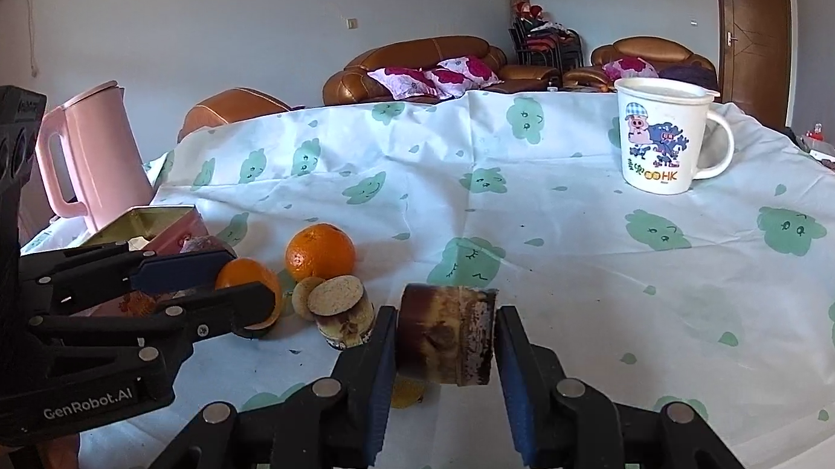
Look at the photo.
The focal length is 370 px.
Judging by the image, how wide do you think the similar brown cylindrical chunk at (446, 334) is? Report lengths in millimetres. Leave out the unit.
29
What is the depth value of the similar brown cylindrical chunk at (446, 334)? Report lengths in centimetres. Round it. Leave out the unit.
11
